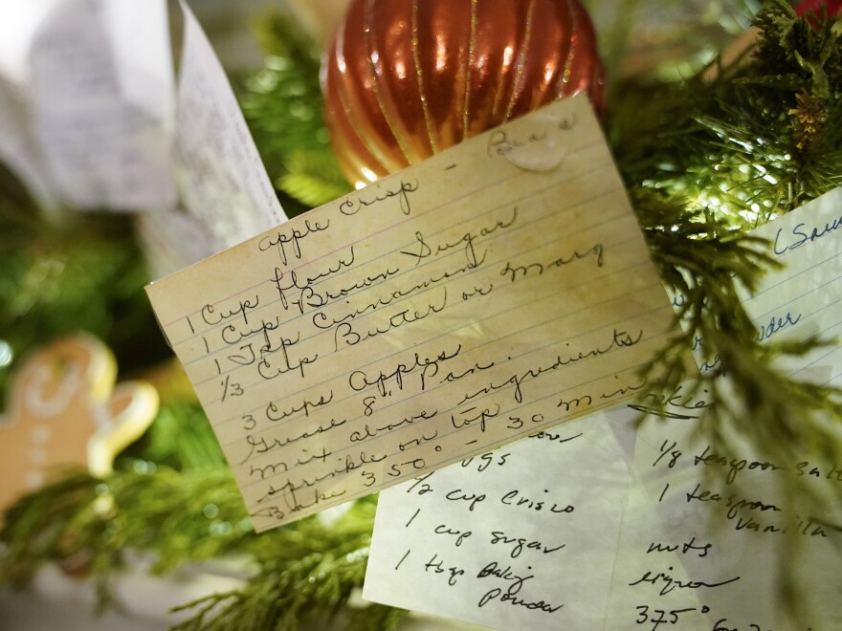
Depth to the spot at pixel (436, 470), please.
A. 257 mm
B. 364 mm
A
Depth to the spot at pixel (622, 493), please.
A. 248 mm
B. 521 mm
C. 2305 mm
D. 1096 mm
A
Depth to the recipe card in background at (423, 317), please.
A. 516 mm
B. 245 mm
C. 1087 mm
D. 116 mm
B
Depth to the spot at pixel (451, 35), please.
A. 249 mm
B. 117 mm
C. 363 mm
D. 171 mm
A
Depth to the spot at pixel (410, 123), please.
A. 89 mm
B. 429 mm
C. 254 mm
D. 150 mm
C
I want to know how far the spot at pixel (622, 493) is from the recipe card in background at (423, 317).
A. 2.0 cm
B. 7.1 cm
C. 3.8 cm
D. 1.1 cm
B
